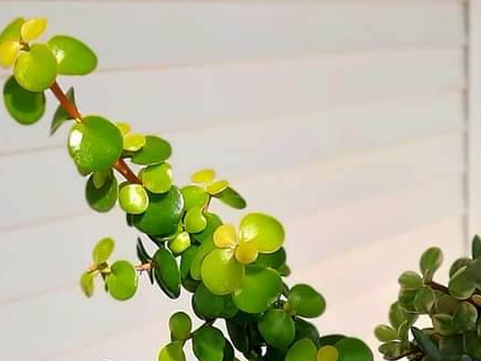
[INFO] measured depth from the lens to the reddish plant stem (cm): 61
